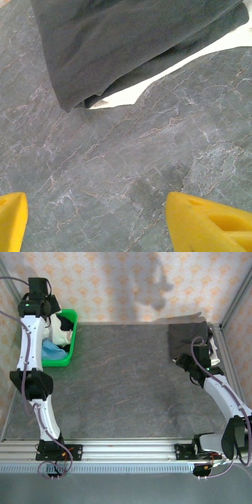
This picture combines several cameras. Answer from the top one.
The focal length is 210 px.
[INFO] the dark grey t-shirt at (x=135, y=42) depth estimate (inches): 8.3
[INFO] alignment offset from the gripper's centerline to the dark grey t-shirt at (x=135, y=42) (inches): right by 1.6; up by 2.2
